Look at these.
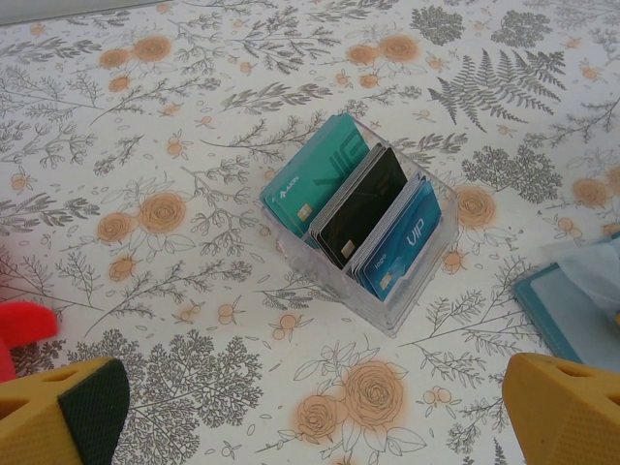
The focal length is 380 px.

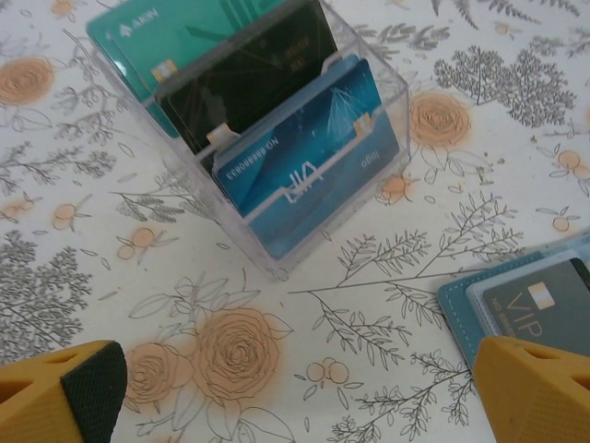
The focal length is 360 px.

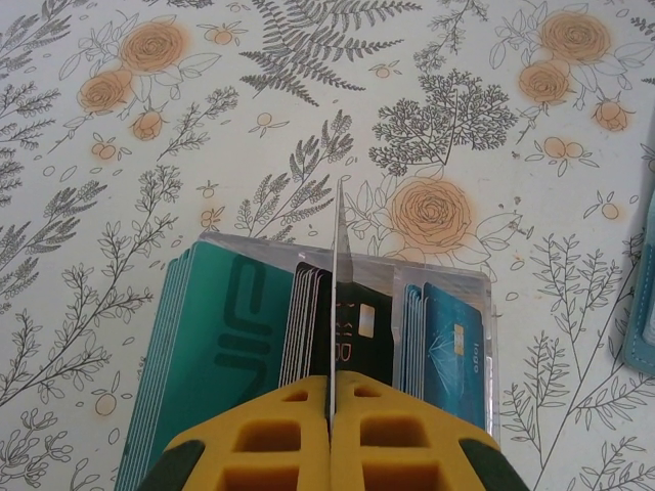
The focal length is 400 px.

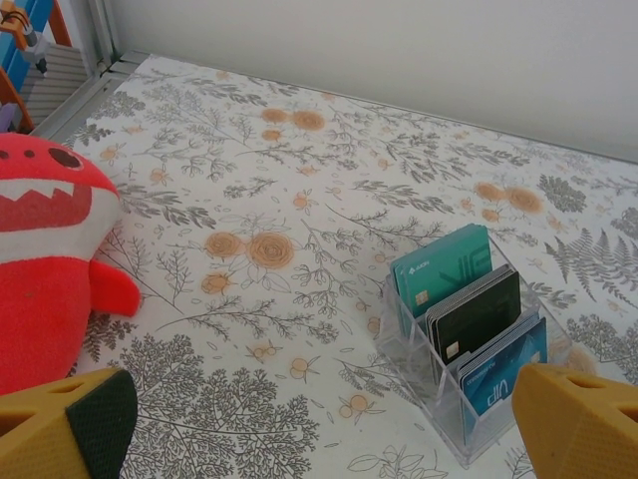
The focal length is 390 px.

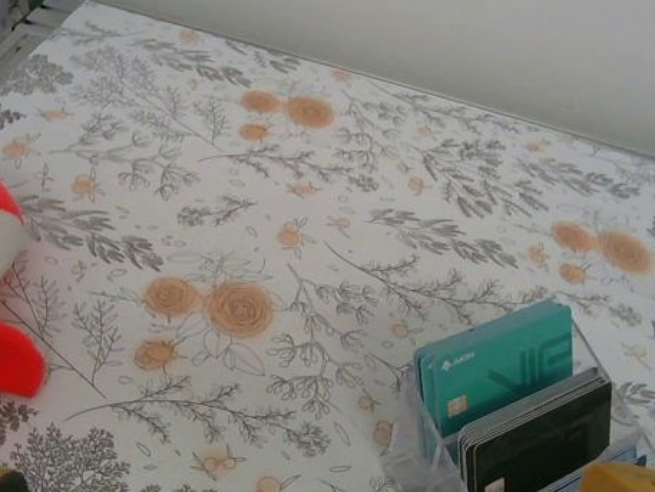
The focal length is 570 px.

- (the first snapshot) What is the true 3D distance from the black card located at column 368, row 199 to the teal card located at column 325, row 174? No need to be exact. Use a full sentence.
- Taking depth into account, the black card located at column 368, row 199 and the teal card located at column 325, row 174 are 0.03 metres apart.
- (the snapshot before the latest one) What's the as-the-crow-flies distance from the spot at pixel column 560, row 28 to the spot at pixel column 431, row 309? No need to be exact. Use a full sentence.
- From the spot at pixel column 560, row 28 to the spot at pixel column 431, row 309 it is 0.44 metres.
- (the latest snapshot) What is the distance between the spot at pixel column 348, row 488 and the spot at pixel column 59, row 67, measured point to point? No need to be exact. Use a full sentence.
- The distance separating the spot at pixel column 348, row 488 and the spot at pixel column 59, row 67 is roughly 0.38 metres.
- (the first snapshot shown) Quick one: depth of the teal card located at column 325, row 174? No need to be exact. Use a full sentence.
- Measured from the camera, the teal card located at column 325, row 174 is 0.27 metres away.
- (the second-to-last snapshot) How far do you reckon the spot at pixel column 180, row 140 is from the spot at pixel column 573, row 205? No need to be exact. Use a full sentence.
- distance from the spot at pixel column 180, row 140 to the spot at pixel column 573, row 205 is roughly 0.45 metres
